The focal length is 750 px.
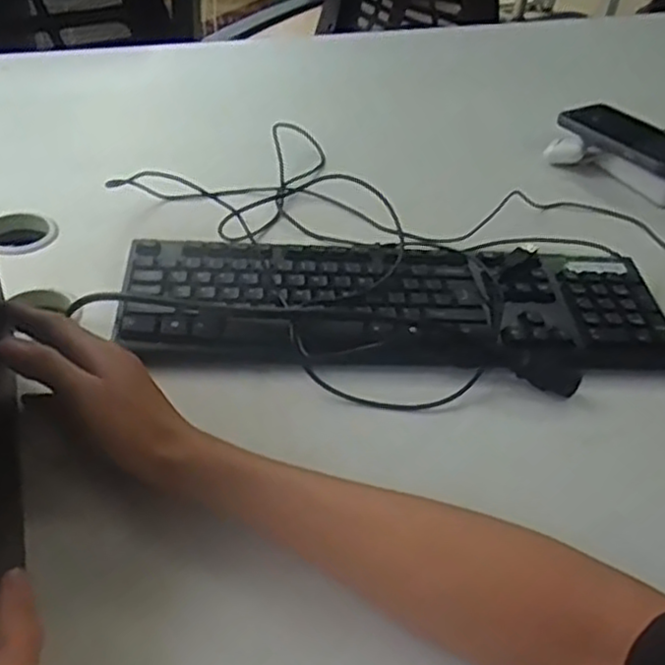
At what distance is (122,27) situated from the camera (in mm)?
1167

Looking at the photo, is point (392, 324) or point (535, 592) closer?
point (535, 592)

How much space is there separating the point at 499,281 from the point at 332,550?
0.31 metres

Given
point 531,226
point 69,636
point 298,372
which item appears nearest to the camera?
point 69,636

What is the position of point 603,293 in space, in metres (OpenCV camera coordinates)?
(0.229, -0.032, 0.638)

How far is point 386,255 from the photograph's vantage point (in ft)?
2.13

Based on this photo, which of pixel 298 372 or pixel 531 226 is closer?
pixel 298 372

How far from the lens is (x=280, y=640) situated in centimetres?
38.6

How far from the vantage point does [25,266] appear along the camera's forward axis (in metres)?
0.68

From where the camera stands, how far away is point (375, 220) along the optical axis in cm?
72.3

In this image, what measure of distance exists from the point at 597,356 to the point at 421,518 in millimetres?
262

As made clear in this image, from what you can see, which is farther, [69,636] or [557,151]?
[557,151]

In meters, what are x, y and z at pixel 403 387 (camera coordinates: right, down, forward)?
(0.053, 0.041, 0.558)

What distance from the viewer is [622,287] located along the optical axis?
64.8cm

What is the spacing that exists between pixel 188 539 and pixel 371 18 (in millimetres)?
1523

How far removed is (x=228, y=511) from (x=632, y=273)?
44.2 centimetres

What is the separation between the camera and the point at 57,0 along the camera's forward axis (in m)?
1.15

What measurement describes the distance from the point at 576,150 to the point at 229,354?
533mm

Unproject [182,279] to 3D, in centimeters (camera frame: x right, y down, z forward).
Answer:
(-12.0, -4.2, 59.9)

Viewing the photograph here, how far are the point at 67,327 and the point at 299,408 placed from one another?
0.578ft

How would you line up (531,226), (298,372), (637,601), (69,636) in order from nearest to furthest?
1. (637,601)
2. (69,636)
3. (298,372)
4. (531,226)

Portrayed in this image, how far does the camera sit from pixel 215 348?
0.55m

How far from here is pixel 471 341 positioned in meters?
0.58
